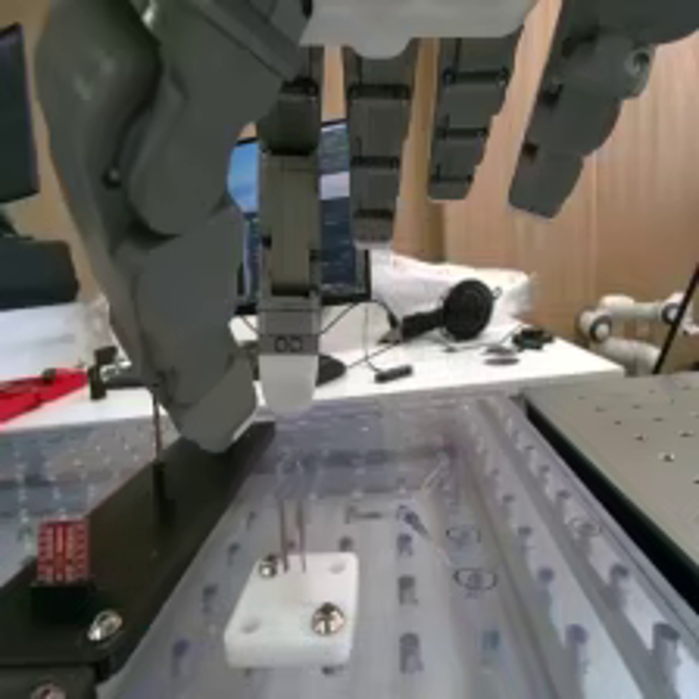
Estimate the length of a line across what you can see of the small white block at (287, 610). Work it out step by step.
Actual size ≈ 4.1 cm
Edge pixels: (235, 610), (357, 610)
Apparent size = 357 - 235 = 122 px
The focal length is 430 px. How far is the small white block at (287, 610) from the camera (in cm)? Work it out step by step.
Depth = focal length · actual size / apparent size = 430 · 4.1 / 122 = 14.5 cm
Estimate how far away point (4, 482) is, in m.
0.291
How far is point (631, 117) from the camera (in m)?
2.397
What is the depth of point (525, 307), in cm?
107.7
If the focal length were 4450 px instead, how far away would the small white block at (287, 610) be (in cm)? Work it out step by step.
Depth = focal length · actual size / apparent size = 4450 · 4.1 / 122 = 149.5 cm
